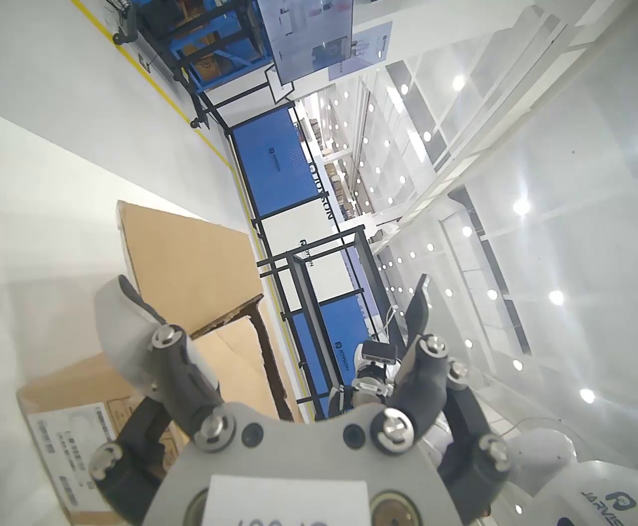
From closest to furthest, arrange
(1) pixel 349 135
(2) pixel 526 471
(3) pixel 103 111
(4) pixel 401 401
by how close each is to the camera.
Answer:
(4) pixel 401 401
(2) pixel 526 471
(3) pixel 103 111
(1) pixel 349 135

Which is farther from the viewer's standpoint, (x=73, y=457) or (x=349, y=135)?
(x=349, y=135)

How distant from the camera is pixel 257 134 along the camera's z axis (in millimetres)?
3499

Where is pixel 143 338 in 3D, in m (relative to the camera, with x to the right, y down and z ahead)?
(-0.054, 0.024, 0.077)

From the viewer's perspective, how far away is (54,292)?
25.2cm

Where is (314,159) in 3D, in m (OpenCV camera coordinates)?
(0.134, -1.548, 3.406)

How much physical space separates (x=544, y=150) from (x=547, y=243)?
149.5 centimetres

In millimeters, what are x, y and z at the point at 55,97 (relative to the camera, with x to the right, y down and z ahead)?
(-1169, -795, 981)

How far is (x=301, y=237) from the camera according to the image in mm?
3332

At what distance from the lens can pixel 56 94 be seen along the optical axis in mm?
990

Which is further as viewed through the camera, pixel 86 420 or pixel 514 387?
pixel 514 387

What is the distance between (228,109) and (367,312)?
11.028ft

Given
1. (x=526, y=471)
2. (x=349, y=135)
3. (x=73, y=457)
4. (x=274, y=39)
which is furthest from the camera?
(x=349, y=135)

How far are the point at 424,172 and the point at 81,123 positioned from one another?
548.7cm

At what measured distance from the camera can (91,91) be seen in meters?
1.227

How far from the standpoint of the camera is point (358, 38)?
259.8cm

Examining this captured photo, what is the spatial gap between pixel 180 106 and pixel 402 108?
426.2 cm

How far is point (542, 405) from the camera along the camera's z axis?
13.447ft

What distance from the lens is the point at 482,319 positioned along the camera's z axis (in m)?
5.010

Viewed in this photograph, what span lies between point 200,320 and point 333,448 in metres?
0.219

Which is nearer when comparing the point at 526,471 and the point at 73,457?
the point at 73,457

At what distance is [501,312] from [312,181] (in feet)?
14.877

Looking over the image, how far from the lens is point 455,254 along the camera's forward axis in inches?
207.93
